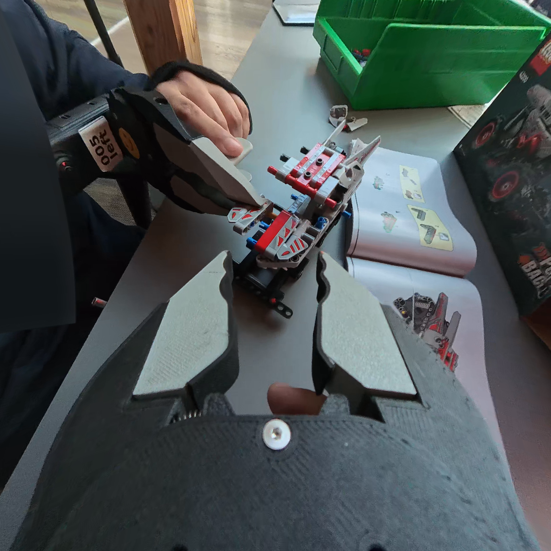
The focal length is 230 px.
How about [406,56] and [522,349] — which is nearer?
[522,349]

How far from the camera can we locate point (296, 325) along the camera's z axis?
206mm

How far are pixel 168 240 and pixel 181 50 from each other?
1009mm

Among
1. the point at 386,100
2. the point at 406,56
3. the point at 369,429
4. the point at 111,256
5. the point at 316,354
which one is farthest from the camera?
the point at 386,100

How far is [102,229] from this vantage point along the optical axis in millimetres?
286

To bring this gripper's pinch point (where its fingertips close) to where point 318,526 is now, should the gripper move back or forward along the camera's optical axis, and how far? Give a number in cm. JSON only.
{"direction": "back", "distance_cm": 11.4}

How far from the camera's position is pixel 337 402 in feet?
0.19

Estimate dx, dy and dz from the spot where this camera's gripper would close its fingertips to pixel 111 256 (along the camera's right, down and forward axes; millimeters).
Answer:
(-198, -8, 127)

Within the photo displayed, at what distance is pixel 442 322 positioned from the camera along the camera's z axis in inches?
8.28

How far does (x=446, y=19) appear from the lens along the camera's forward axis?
447 millimetres

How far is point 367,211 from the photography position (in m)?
0.25

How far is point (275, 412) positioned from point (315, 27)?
593 mm

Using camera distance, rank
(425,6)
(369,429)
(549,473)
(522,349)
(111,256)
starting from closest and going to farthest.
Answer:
(369,429) < (549,473) < (522,349) < (111,256) < (425,6)

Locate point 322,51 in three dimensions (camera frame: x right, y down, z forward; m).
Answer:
(0.082, -0.389, 0.402)

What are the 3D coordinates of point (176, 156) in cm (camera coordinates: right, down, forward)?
(-7.7, -9.2, 17.9)

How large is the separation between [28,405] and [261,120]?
0.42 metres

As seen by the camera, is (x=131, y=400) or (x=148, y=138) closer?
(x=131, y=400)

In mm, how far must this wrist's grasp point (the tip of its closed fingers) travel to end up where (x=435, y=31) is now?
382

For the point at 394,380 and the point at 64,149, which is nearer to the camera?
the point at 394,380

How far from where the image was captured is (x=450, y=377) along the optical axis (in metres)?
0.07

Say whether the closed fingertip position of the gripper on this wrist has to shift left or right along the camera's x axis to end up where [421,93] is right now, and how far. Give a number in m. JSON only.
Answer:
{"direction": "right", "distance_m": 0.232}

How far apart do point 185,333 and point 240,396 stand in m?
0.12

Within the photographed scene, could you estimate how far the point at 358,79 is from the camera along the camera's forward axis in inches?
12.88

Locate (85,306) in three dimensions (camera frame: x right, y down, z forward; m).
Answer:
(-0.197, 0.032, 0.239)

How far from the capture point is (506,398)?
0.19m

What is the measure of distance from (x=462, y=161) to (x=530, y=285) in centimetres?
19.8

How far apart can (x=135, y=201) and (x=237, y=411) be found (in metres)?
0.47
